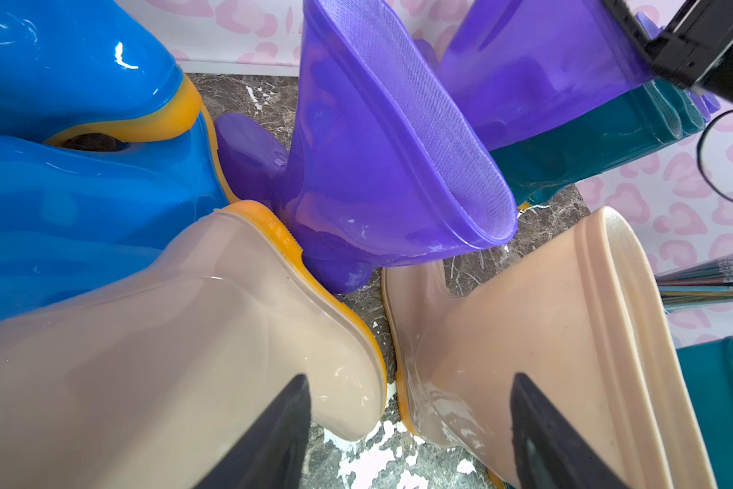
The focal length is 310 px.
(1) If someone looked at this image through the back of the sheet, on which side of the beige boot located at column 566, row 320 would they see the tall purple boot located at column 387, row 189, right or left?
Solution: right
(2) From the viewpoint of someone looking back toward the camera, is the tall purple boot located at column 387, row 189 right of the beige boot located at column 566, row 320?
Solution: yes
